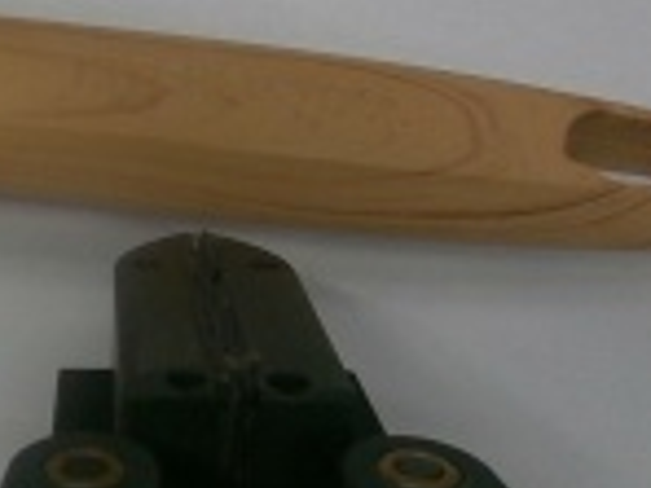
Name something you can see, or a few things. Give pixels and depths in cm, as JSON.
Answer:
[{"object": "wooden handle", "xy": [270, 125], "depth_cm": 12.0}]

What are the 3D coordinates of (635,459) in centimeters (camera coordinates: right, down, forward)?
(4.0, 2.9, 13.8)

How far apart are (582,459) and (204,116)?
0.222ft

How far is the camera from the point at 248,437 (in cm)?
7.8

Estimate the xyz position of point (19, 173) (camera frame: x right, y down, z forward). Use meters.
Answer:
(-0.038, -0.009, 0.115)

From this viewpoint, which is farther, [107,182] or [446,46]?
[446,46]

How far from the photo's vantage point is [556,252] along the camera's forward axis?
0.146 meters

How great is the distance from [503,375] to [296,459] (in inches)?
2.50

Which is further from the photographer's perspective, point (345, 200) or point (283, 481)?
point (345, 200)

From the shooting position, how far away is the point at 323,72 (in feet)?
0.408

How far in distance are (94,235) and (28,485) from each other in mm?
66

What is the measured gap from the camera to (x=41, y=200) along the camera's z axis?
130 mm

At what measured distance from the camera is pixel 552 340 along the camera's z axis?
0.141 m

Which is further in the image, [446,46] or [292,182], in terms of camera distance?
[446,46]

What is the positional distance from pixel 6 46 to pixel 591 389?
0.090 metres

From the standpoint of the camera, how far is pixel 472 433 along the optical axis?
13.4 cm

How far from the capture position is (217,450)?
0.255 feet

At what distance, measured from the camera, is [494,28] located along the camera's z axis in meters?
0.154
